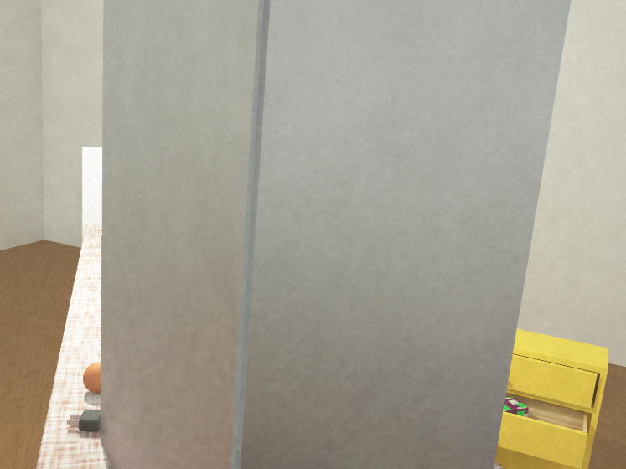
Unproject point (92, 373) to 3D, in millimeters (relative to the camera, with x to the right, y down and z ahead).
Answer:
(-296, 186, 895)

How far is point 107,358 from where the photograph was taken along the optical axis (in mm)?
744

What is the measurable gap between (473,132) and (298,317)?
0.553ft

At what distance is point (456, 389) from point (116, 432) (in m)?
0.40

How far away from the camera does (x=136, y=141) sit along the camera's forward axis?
59.7 centimetres

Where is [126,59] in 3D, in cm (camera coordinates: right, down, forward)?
(-17.2, -16.2, 61.6)

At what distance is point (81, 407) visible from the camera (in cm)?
87.3

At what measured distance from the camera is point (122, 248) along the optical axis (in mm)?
659

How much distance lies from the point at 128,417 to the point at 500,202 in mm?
425

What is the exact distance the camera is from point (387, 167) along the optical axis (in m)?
0.42

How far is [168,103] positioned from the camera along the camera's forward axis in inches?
20.10

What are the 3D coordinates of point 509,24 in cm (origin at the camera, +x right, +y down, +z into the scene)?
(12.8, -13.7, 43.9)

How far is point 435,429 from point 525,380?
144.5 cm

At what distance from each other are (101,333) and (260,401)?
0.41 meters

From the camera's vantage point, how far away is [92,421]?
81.2 centimetres

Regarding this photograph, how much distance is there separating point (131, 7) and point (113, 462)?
482 millimetres

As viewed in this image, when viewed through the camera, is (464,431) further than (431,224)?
Yes

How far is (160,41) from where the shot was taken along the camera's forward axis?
52.1 cm

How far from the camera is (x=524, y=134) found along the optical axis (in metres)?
0.47
